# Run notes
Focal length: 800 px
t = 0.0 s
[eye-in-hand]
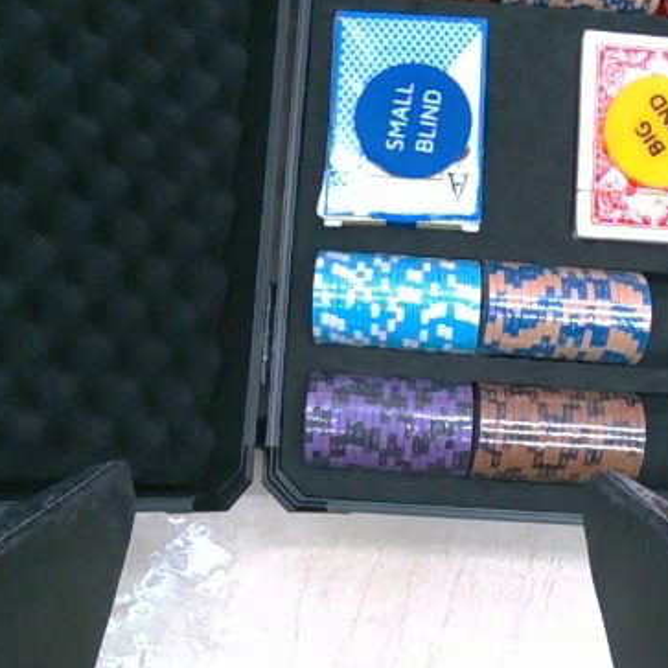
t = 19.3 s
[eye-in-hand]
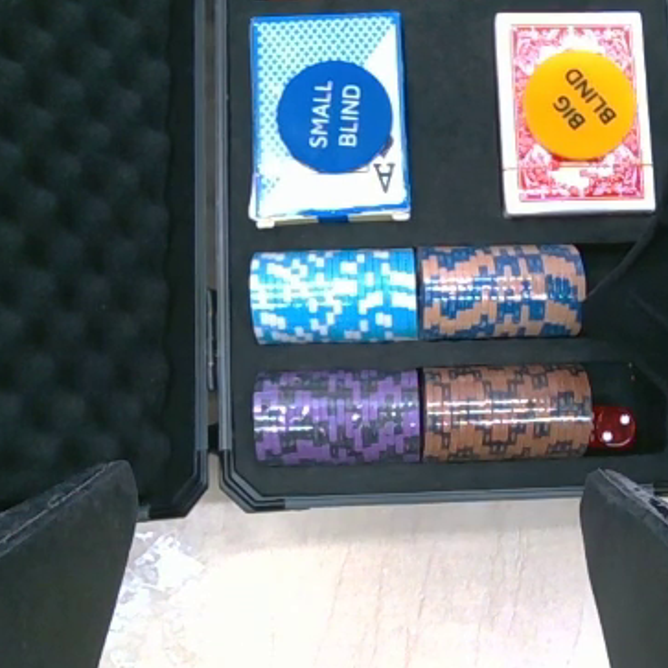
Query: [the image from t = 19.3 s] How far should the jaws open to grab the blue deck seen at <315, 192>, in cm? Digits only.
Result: 6.4
